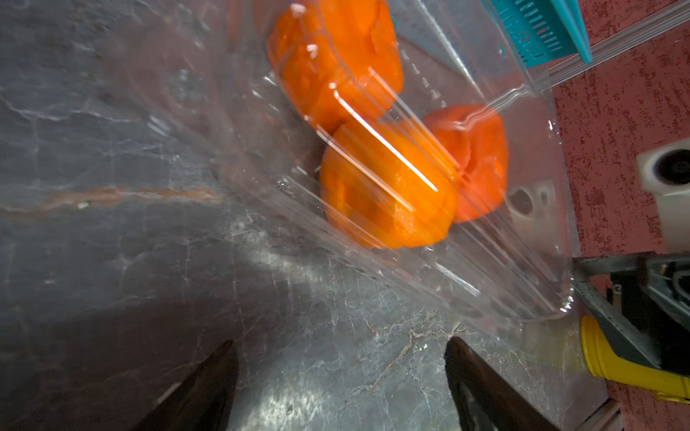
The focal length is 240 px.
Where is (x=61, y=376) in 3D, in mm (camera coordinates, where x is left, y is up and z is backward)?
(92, -50, -79)

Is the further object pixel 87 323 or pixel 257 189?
pixel 257 189

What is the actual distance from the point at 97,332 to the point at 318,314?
90mm

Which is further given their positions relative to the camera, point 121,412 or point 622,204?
point 622,204

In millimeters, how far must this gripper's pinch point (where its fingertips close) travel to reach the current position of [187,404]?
52

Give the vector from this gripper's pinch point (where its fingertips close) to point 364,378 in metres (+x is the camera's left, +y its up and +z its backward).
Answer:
(-0.013, -0.042, -0.051)

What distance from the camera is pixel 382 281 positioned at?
16.8cm

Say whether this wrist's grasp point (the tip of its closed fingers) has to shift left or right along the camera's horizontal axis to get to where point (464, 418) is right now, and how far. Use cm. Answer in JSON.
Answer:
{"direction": "right", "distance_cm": 4.2}

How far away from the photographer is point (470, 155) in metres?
0.151

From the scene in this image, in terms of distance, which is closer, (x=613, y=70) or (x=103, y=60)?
(x=103, y=60)

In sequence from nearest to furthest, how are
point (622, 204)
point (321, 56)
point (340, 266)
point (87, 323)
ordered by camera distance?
point (87, 323) → point (321, 56) → point (340, 266) → point (622, 204)

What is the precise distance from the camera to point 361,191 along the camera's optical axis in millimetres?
120

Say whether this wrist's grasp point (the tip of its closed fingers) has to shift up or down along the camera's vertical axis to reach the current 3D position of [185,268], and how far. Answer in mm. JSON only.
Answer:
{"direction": "up", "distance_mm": 28}

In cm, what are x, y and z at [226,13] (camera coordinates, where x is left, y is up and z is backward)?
(6.5, 10.5, -13.5)

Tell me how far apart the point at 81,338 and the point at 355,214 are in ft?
0.368

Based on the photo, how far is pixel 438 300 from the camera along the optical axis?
201 millimetres

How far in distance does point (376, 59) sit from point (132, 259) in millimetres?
141

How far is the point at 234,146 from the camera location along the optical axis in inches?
4.92

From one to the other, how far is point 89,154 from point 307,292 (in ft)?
0.353

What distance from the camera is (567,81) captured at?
0.657 m

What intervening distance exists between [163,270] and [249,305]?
1.52 inches

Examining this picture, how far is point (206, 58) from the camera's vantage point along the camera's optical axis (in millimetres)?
124

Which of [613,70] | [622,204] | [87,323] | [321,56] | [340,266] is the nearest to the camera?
[87,323]

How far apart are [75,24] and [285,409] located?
0.588 feet

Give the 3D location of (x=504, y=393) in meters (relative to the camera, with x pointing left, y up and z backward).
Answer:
(-0.045, -0.046, -0.066)

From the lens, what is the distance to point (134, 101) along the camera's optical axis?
10.3 centimetres

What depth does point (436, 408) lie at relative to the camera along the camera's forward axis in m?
0.178
